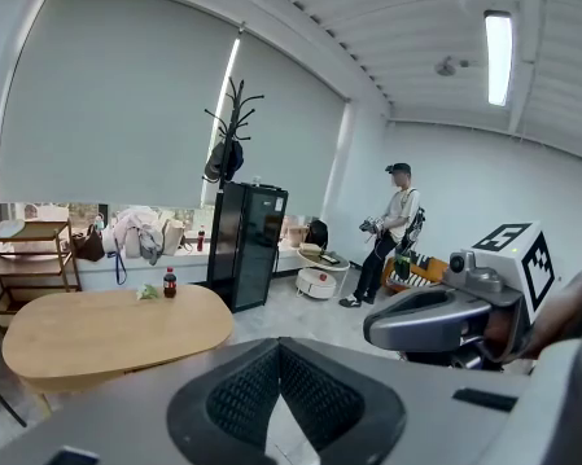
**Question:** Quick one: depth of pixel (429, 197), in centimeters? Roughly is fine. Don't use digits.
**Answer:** Two hundred sixty-six centimetres

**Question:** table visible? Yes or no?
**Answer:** Yes

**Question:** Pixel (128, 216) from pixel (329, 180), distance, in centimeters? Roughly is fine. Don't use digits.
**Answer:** Two hundred forty-two centimetres

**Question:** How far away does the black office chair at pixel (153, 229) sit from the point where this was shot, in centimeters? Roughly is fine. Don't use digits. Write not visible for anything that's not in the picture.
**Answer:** not visible

